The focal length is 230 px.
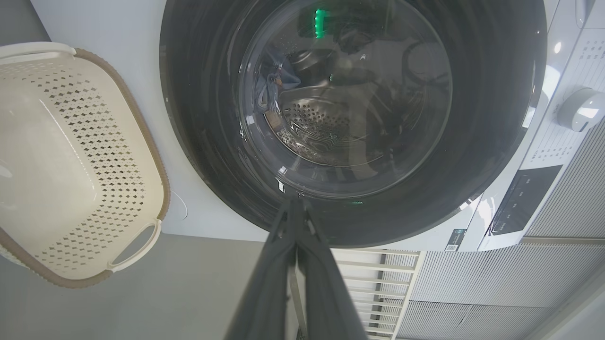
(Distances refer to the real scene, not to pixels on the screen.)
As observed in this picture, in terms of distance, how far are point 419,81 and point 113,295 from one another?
2.145 ft

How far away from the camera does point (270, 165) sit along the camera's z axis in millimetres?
391

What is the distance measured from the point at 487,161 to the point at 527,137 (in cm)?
8.3

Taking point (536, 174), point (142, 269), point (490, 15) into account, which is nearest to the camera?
point (490, 15)

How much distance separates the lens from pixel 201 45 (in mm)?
268

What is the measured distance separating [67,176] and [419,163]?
0.56 m

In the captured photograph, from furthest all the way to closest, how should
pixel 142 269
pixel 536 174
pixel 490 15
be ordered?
pixel 142 269
pixel 536 174
pixel 490 15

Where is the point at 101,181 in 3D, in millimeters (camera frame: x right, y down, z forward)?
(-367, 31, 410)

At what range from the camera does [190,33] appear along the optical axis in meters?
0.26

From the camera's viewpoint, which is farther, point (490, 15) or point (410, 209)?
point (410, 209)

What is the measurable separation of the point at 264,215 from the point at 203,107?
20.1 centimetres

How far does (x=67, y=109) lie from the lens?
0.34m

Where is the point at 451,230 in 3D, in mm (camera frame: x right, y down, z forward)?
(265, 118, 409)

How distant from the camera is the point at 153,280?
0.54 m

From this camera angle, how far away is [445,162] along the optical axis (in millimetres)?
318

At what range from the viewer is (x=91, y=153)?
0.39m

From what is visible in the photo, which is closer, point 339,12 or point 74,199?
point 339,12

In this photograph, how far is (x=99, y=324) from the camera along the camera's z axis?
0.40 m

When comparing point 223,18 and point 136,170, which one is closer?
point 223,18

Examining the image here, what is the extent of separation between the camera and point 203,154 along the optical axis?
34.2cm

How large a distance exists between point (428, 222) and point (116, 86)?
50.4cm

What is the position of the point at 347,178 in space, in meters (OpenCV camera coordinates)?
(0.076, 0.024, 0.390)

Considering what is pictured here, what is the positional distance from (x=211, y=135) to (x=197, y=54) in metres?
0.11
